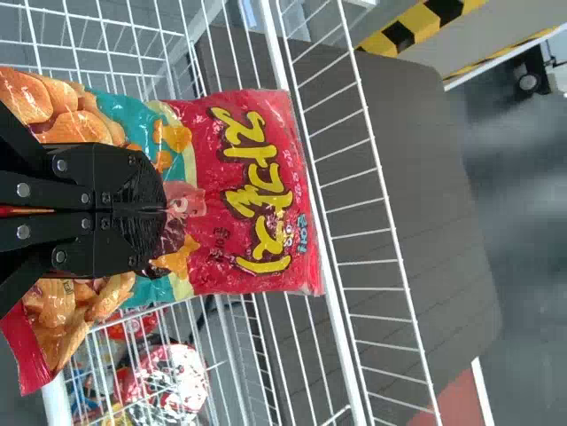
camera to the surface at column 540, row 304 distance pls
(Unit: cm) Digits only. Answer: 313.0
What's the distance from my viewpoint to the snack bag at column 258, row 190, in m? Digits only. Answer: 0.232
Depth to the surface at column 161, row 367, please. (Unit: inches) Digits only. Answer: 22.4
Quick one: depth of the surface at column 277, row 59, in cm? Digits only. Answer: 37.8
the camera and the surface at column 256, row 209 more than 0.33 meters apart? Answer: no
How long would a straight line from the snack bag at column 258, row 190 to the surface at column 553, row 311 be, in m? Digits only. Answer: 4.086
